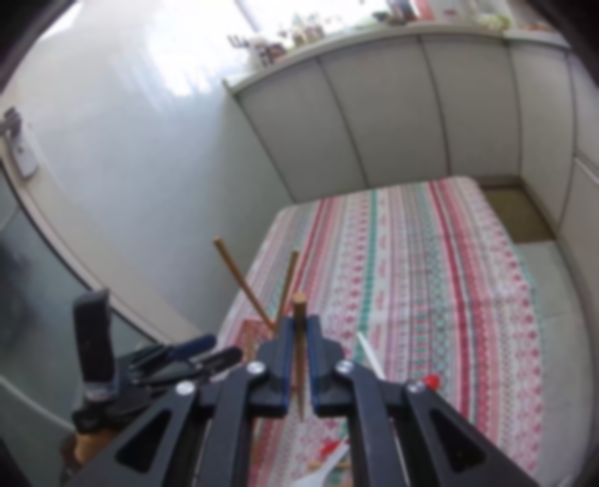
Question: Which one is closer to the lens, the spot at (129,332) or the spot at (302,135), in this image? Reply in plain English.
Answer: The spot at (129,332) is closest.

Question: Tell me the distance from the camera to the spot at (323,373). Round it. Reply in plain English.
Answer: Looks like 8cm.

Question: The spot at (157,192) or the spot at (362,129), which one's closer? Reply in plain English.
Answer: That's the spot at (157,192).

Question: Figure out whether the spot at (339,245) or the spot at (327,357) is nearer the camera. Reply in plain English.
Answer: The spot at (327,357) is in front.

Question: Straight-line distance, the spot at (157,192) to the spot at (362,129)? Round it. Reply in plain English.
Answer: Looks like 79cm.

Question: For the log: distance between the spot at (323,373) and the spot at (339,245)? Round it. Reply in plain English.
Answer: Roughly 45cm.

